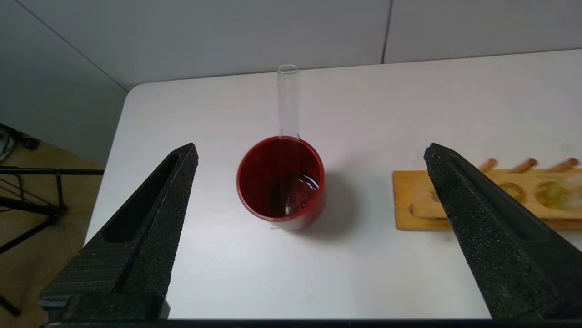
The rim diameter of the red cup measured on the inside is 8 cm.
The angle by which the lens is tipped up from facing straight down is 24 degrees.
